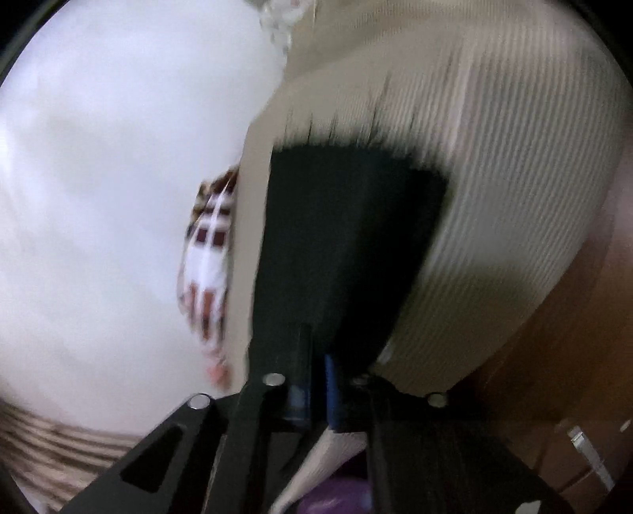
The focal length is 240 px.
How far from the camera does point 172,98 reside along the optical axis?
1.535ft

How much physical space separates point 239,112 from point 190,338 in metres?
0.817

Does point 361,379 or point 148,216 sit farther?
point 148,216

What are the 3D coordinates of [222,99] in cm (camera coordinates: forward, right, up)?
(52.5, -26.3, 47.7)

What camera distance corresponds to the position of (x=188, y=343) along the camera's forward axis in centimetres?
84.3

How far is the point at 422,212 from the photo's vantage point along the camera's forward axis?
85 mm

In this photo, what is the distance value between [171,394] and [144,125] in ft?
3.739

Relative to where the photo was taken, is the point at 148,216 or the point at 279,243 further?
the point at 148,216

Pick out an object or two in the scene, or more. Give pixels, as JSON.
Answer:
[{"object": "pants", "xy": [348, 237]}, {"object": "mattress", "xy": [514, 178]}]

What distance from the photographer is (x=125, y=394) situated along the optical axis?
805 millimetres

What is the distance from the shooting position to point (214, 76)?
481 millimetres

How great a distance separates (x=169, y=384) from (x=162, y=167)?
92.6 centimetres

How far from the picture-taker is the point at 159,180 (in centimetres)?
56.5

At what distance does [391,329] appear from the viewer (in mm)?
102

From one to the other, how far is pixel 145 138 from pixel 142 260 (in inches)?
15.09

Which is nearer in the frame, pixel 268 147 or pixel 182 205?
pixel 268 147

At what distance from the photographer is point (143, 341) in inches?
29.71

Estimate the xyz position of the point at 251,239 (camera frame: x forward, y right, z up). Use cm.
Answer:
(37.5, -10.2, 4.6)
